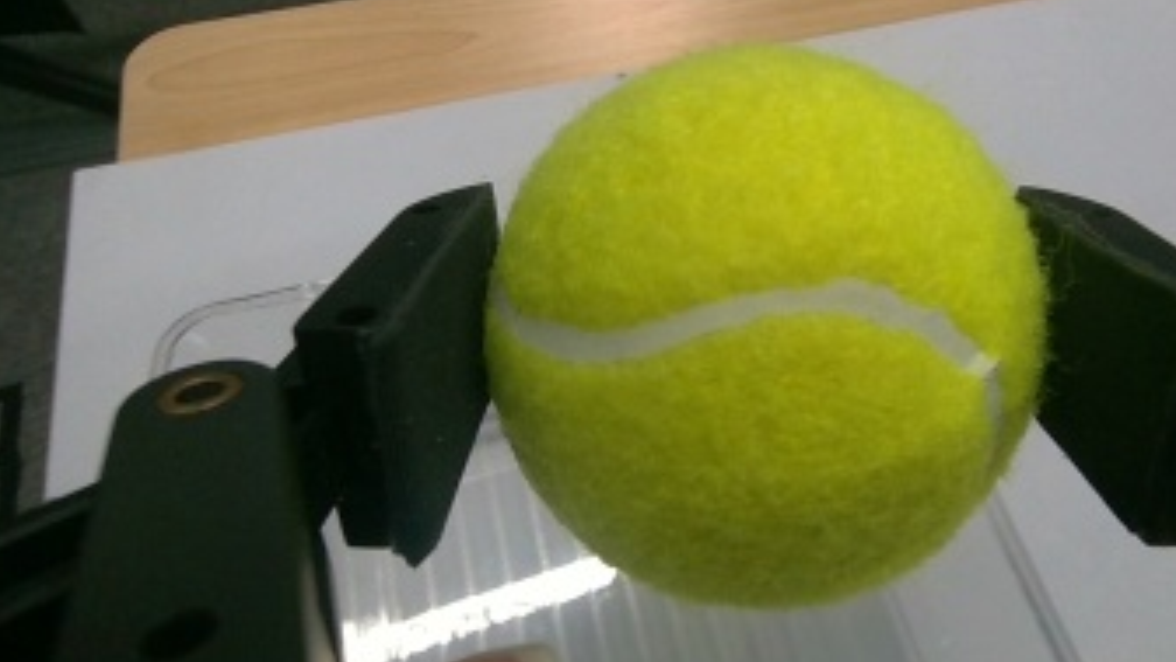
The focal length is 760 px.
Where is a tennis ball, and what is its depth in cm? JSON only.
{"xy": [768, 295], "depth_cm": 7.8}
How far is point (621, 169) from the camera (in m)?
0.085
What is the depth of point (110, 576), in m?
0.053
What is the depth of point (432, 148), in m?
0.282
